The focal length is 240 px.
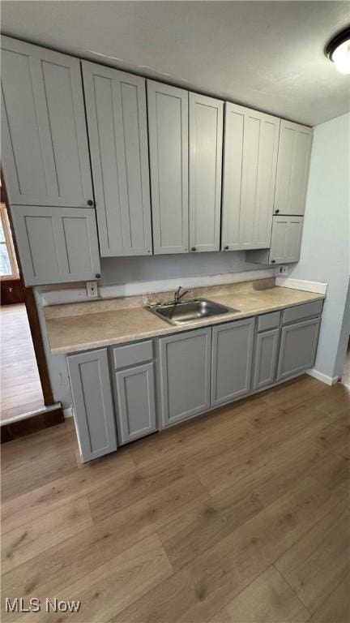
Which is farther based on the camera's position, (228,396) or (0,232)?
(0,232)

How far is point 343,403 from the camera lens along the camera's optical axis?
2.20 m

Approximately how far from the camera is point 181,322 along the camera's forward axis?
5.70ft

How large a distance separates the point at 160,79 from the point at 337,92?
126cm

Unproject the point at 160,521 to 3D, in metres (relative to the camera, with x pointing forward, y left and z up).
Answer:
(1.30, 0.08, -1.12)

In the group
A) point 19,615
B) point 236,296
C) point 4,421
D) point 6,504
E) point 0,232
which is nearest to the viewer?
point 19,615

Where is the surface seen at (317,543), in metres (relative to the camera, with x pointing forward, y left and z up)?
(1.20, -0.70, -1.15)

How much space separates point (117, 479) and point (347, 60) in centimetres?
274

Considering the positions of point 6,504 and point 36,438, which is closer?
point 6,504

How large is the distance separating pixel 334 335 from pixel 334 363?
281 mm

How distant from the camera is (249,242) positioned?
2219mm

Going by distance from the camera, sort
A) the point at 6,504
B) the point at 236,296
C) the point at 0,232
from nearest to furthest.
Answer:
the point at 6,504
the point at 236,296
the point at 0,232

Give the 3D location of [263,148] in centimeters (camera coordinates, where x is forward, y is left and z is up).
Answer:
(204, -74, 137)

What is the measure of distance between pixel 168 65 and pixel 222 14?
17.0 inches

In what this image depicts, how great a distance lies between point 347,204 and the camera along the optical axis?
2.13 meters

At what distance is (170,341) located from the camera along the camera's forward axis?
1639mm

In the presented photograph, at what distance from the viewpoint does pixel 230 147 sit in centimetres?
189

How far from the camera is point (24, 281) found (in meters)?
1.46

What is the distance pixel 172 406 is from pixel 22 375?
1853 millimetres

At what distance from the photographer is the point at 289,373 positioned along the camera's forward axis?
2438 millimetres

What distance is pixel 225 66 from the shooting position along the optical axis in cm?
145

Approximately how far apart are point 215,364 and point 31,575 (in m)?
1.48

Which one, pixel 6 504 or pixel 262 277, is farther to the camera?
pixel 262 277
